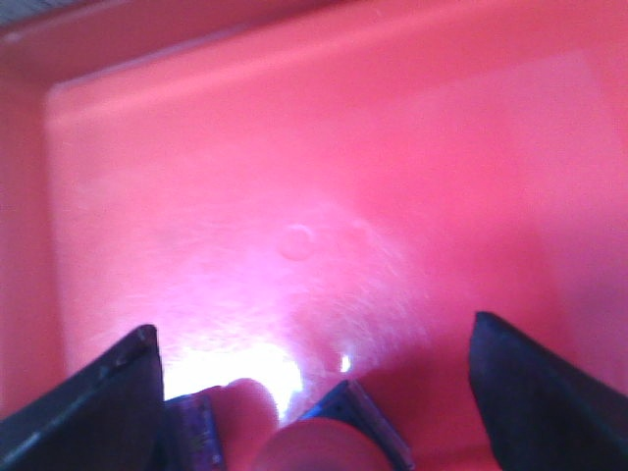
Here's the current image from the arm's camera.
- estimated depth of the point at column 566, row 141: 20 cm
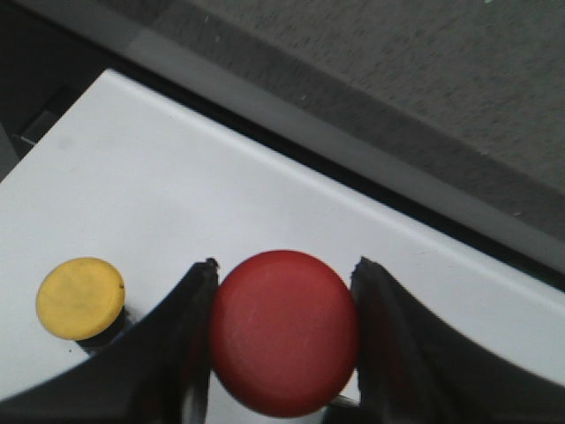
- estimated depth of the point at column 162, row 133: 33 cm
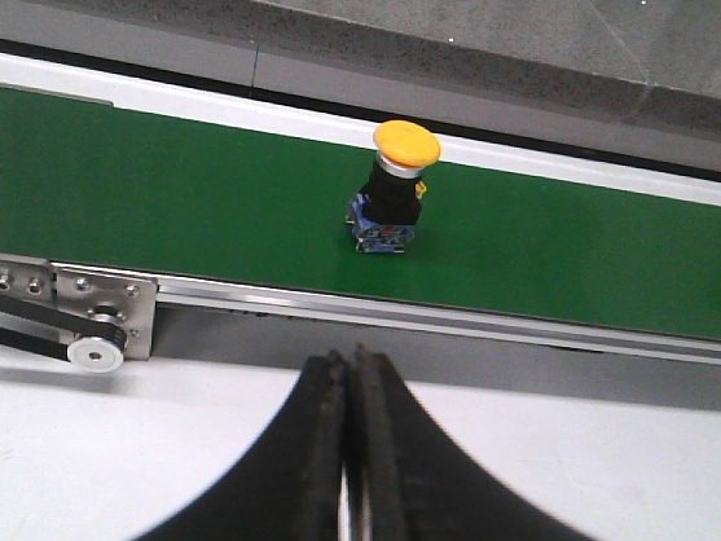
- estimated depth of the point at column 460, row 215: 43 cm
